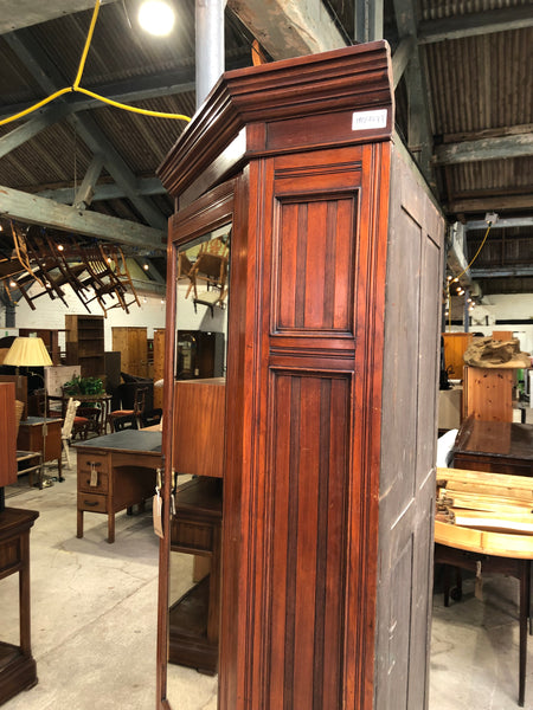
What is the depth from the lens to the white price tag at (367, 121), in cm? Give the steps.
Edges: (351, 121), (387, 118)
Real size across the view ≈ 7.6 cm
Size in the image = sqrt((387 - 351)^2 + (121 - 118)^2) = 36 px
Focal length ≈ 500 px
Distance = focal length * real size / size in the image = 500 * 7.6 / 36 = 105.6 cm
